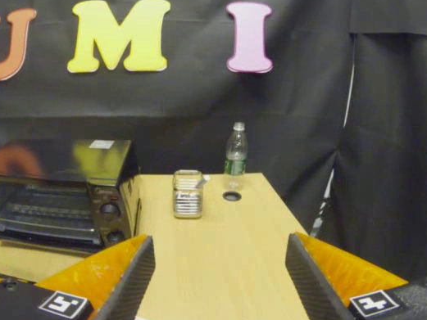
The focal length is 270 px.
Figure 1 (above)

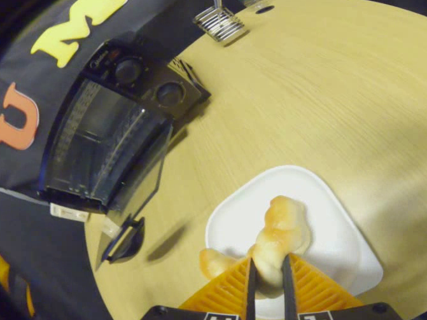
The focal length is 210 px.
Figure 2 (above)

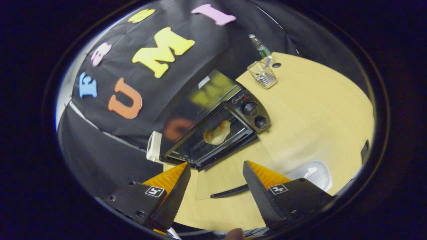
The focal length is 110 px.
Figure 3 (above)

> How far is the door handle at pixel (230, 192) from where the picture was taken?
22.5 cm.
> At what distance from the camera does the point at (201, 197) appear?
33.3 cm.
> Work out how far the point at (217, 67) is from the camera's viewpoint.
61.5 cm.
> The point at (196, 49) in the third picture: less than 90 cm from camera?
Yes.
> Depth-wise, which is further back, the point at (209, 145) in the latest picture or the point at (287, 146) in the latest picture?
The point at (209, 145) in the latest picture.
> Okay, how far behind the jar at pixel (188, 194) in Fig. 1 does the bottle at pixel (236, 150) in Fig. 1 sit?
11.9 cm.
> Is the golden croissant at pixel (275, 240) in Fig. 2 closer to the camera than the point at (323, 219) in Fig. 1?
Yes.
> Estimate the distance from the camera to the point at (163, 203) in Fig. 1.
68.0 cm.
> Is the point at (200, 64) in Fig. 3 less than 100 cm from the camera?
Yes.
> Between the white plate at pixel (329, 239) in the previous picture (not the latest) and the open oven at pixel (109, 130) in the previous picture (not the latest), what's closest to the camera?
The white plate.
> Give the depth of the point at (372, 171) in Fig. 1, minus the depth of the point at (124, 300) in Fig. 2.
53.9 cm.
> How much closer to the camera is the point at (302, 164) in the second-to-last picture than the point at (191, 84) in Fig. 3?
48.9 cm.
